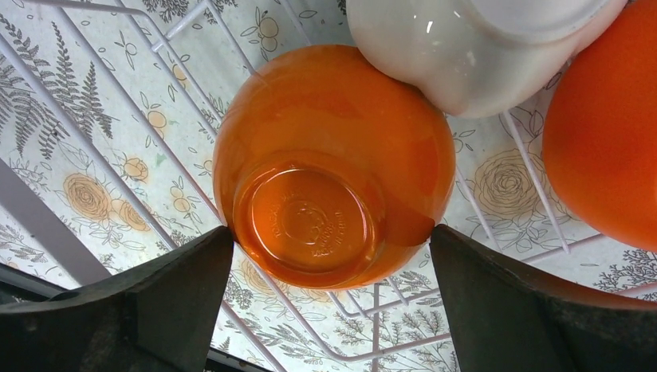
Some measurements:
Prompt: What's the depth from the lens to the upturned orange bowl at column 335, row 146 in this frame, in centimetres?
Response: 11.3 cm

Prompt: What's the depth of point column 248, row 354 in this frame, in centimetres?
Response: 29.9 cm

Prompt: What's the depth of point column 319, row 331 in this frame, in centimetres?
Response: 26.7 cm

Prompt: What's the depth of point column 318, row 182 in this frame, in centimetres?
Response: 11.3 cm

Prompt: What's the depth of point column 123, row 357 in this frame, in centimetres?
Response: 7.2 cm

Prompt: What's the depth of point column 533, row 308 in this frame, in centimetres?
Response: 7.1 cm

